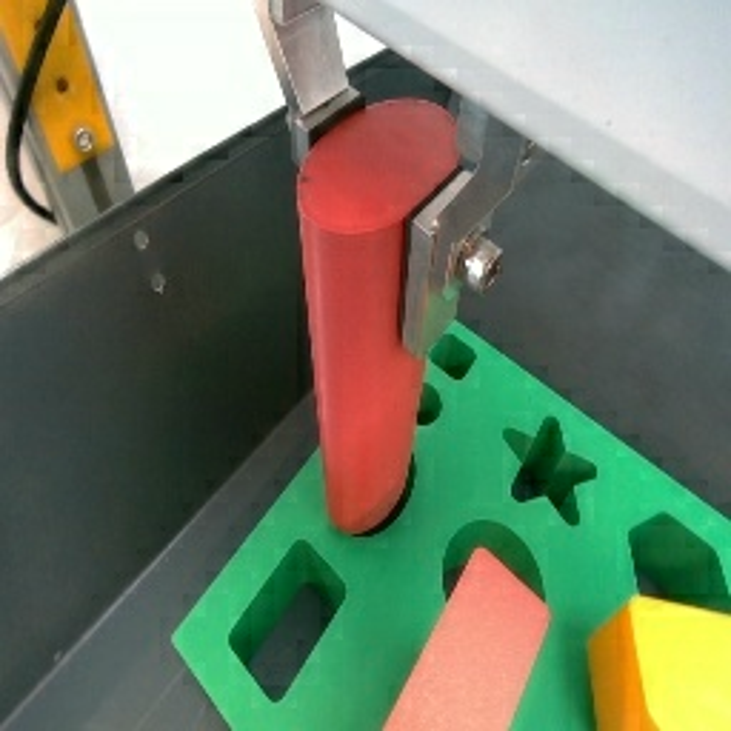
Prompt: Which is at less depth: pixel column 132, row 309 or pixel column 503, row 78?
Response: Pixel column 503, row 78.

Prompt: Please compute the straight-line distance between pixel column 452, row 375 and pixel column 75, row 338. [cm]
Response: 24.0 cm.

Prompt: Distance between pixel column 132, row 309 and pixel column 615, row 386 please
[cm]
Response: 31.3 cm.

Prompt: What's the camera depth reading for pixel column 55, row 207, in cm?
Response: 25.8 cm.

